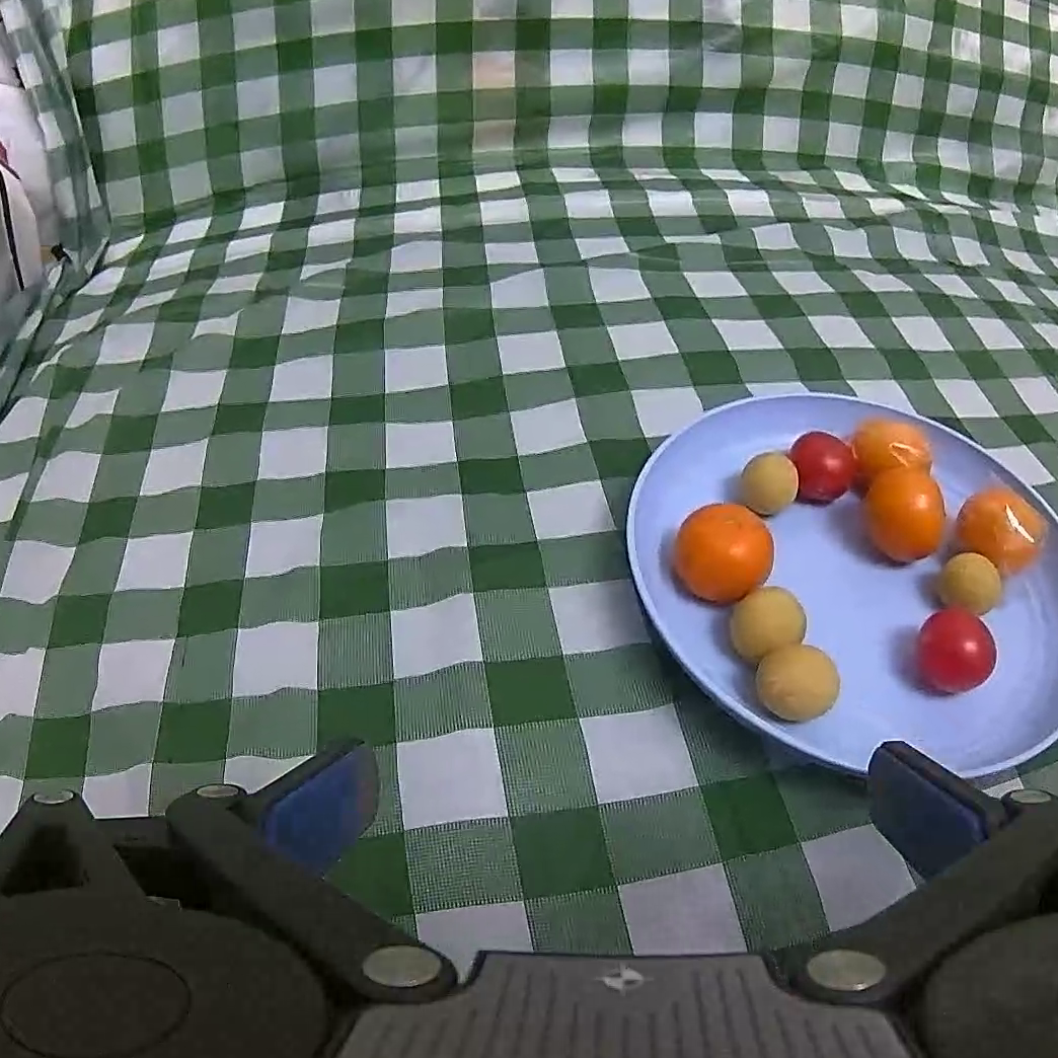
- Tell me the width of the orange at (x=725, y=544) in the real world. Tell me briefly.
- Close to 0.038 metres.
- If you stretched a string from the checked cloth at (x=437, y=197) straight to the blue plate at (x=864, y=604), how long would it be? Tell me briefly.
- That's roughly 0.428 metres.
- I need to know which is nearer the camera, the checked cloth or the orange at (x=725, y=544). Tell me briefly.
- The orange, I think.
